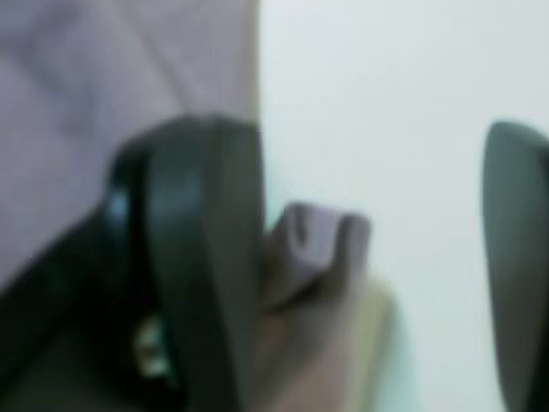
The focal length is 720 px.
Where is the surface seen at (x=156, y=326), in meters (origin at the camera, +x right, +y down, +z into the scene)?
(-0.014, 0.015, 0.093)

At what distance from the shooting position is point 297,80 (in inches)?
6.41

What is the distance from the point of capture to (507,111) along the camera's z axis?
0.162 metres

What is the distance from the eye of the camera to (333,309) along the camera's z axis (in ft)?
0.460

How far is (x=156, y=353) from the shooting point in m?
0.094

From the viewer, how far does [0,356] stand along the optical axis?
0.075 m

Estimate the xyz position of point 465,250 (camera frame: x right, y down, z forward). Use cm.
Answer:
(4.5, 1.0, 16.1)

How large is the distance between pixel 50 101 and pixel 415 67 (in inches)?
3.05

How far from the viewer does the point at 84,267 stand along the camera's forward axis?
3.47 inches

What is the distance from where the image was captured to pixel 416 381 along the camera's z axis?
0.529 ft

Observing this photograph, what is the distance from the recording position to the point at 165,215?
0.088m

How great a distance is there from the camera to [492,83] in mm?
162

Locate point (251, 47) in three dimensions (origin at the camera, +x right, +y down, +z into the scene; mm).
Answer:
(-4, -35, 160)
